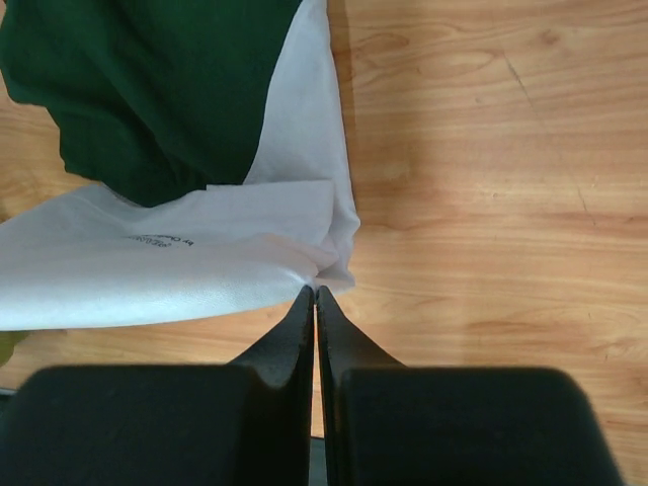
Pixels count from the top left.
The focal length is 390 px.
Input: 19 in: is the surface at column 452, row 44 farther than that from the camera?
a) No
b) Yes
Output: a
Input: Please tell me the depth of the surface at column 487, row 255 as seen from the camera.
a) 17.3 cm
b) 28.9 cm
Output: b
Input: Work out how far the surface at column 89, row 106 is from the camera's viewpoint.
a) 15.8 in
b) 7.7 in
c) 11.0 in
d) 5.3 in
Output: c
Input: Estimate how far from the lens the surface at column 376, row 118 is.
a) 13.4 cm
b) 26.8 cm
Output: b
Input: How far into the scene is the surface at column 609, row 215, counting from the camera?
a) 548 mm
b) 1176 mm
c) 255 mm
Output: c
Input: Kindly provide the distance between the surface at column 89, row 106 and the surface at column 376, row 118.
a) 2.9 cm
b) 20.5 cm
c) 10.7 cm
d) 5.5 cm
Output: b
